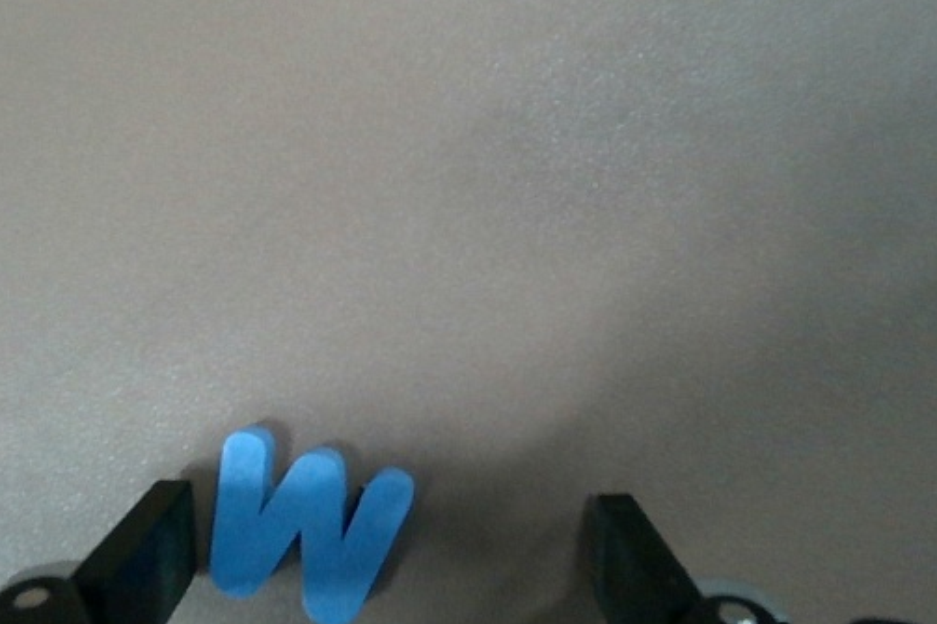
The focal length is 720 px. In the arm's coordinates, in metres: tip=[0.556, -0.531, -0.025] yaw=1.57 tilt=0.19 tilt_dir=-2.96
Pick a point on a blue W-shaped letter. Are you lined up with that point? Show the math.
Blue W-shaped letter: pixel (259, 522)
Going straight down, the gripper lands at: (396, 523)
Offset right in the picture: about -0.024 m
Offset up in the picture: about 0.007 m
Picture right, in the arm's axes = (cos(yaw), sin(yaw)) = (cos(1.57), sin(1.57)) = (0.001, 1.000)
Picture up, in the arm's axes = (-sin(yaw), cos(yaw)) = (-1.000, 0.001)
Move = offset right * picture right + offset up * picture up = -0.024 * (0.001, 1.000) + 0.007 * (-1.000, 0.001) = (-0.007, -0.024) m
Goal = tip + move = (0.556, -0.531) + (-0.007, -0.024) = (0.549, -0.555) m
Distance to move = sqrt((-0.007)^2 + (-0.024)^2) = 0.025 m
Lined up (within 0.02 m)? 0.025 >= 0.02, so no
